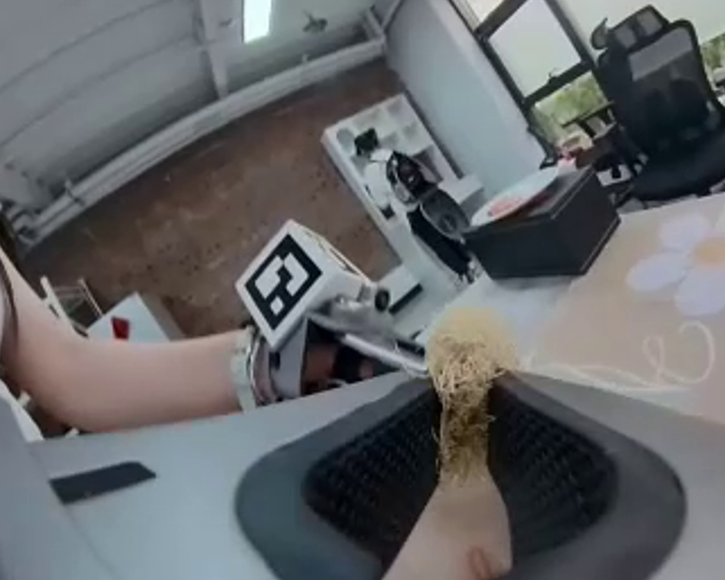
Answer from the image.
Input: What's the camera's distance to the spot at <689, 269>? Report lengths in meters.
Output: 0.223 meters
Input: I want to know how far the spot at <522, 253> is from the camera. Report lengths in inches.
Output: 17.0 inches
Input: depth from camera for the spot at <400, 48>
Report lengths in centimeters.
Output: 300.5 centimeters
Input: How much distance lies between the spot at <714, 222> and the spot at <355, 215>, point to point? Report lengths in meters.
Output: 3.227 meters
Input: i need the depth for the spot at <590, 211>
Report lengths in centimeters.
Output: 35.8 centimeters
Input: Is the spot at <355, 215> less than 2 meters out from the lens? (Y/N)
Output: N
